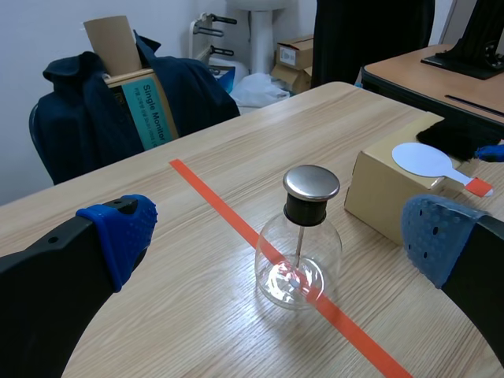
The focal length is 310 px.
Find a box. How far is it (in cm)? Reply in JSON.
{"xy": [138, 92], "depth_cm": 59.4}
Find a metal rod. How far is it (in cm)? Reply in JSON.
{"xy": [302, 230], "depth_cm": 28.9}
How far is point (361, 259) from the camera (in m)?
0.39
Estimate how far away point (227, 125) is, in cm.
64.9
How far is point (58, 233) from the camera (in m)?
0.08
